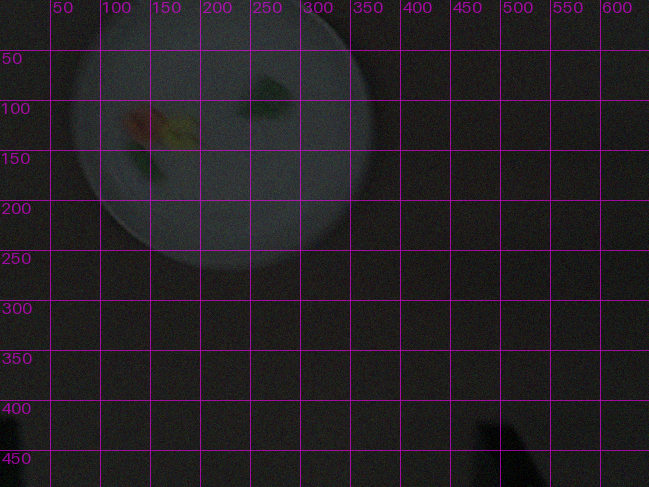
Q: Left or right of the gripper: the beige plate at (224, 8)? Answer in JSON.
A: {"answer": "left"}
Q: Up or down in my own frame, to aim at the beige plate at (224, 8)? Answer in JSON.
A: {"answer": "up"}
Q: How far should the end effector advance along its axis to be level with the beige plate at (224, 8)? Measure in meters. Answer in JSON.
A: {"answer_m": 0.365}
